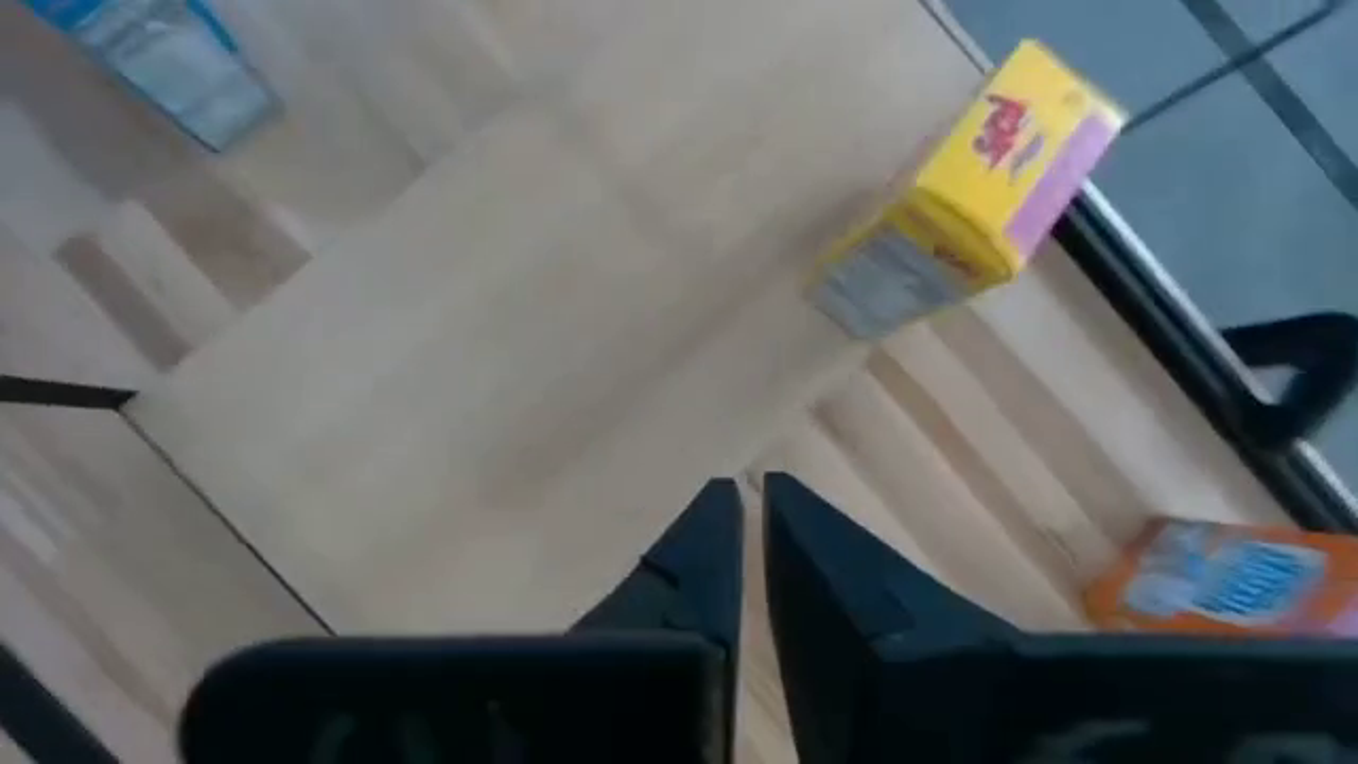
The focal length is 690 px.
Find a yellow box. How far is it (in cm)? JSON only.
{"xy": [945, 242], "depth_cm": 21.1}
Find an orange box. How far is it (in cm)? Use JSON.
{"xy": [1204, 580], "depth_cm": 33.0}
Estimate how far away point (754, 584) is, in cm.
9.3
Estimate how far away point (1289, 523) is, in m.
0.40
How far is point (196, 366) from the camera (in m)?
0.28
